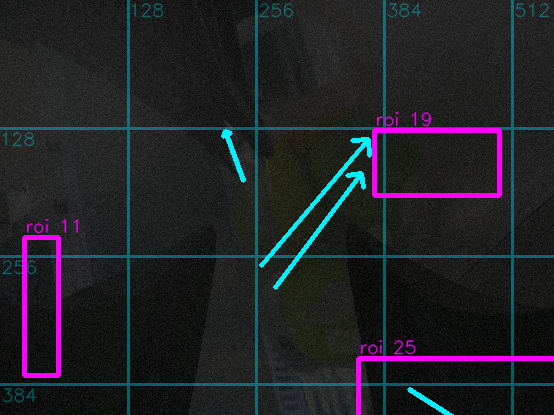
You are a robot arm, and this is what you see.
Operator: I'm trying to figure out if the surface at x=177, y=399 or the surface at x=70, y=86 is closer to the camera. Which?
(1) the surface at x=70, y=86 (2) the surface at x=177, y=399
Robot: (2) the surface at x=177, y=399
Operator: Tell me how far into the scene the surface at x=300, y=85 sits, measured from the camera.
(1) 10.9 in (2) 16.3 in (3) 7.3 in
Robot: (2) 16.3 in
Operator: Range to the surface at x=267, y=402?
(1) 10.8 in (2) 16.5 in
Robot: (2) 16.5 in
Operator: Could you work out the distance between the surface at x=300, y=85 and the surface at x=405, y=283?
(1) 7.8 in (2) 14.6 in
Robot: (2) 14.6 in
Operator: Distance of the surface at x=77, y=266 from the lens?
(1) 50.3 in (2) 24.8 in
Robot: (2) 24.8 in
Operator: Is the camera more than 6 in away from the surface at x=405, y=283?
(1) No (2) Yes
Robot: (1) No
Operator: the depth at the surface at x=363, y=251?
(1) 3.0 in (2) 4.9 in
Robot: (2) 4.9 in
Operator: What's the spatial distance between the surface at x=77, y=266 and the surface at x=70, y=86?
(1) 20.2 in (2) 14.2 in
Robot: (2) 14.2 in
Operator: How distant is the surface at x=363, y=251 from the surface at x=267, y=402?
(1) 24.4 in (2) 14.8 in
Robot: (2) 14.8 in
